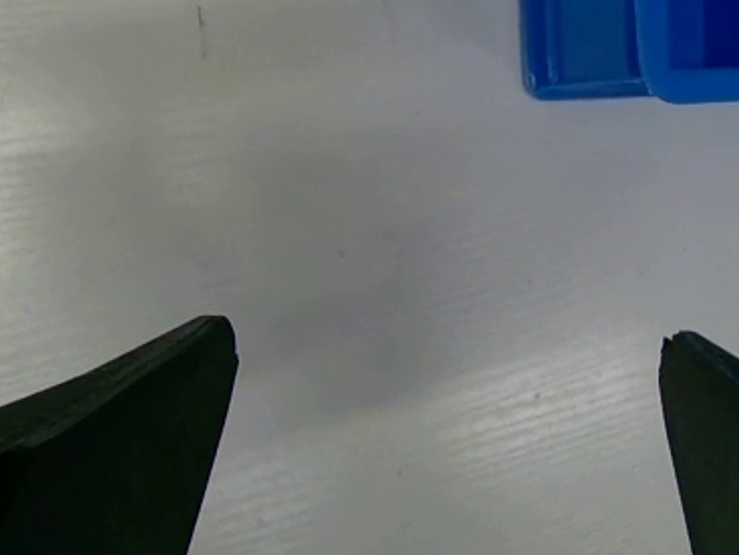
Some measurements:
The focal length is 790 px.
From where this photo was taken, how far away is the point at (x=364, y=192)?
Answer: 11.2 inches.
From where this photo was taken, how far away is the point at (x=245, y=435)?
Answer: 11.3 inches.
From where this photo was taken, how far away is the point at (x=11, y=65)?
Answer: 9.8 inches.
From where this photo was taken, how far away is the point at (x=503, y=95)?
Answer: 11.6 inches.
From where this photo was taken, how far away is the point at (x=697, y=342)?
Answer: 4.9 inches.
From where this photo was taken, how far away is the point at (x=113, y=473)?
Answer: 4.3 inches.
